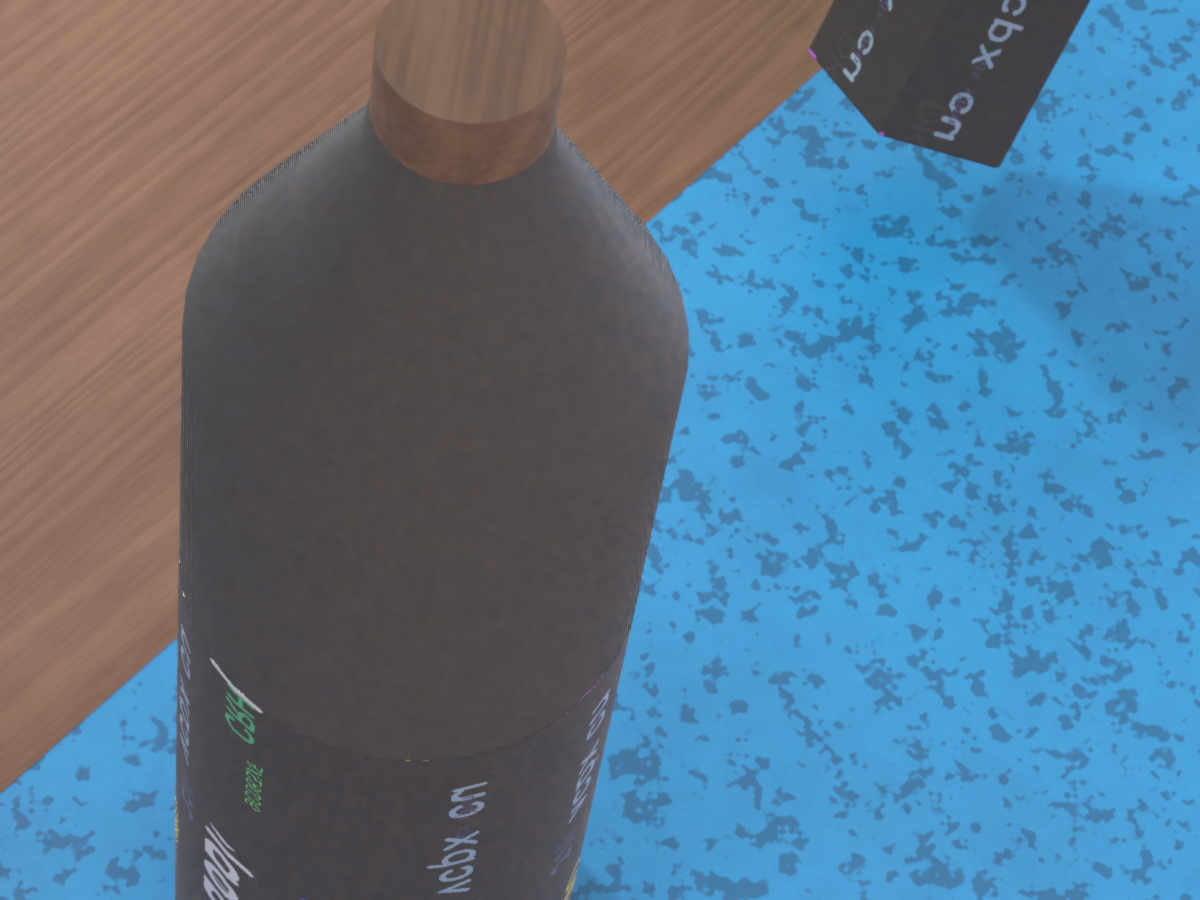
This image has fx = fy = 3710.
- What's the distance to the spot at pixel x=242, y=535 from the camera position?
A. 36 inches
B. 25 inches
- B
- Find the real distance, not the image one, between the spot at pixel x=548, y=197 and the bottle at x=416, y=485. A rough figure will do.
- 2 inches
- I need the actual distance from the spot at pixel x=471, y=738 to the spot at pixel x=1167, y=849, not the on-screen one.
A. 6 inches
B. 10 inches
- B
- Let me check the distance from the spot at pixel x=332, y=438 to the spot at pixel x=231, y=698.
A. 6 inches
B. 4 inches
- B
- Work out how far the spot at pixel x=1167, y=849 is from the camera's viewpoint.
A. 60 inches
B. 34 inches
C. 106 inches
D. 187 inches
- B
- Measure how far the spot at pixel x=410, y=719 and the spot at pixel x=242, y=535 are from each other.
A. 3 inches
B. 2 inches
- B
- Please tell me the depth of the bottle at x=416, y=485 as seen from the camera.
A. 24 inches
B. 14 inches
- A
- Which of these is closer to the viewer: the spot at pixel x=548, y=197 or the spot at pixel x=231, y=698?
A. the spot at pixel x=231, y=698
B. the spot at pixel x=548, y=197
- B
